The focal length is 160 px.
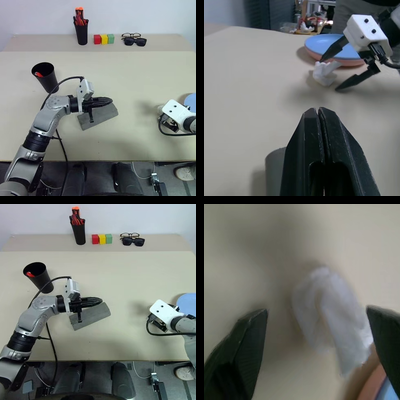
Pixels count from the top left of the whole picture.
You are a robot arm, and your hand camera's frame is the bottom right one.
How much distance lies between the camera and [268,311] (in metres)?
0.10

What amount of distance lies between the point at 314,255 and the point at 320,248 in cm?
1.0

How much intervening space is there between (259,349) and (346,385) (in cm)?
7.8

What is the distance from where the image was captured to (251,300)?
0.10 m

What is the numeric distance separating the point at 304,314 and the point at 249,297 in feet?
0.12

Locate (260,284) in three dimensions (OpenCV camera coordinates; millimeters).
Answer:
(-27, -12, 105)

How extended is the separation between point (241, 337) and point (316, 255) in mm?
91

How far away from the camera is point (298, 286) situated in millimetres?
115

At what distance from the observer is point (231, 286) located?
0.318ft

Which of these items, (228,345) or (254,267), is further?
(254,267)

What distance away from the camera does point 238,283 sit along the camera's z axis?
0.10 meters

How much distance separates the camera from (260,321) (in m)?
0.08

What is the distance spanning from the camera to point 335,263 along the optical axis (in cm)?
13.8

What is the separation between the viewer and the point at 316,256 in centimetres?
12.9

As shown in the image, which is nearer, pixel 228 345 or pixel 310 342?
pixel 228 345

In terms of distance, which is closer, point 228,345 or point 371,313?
point 228,345

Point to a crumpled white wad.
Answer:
(331, 314)

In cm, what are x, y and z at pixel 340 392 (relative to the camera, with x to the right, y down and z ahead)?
(2.8, 6.6, 11.7)
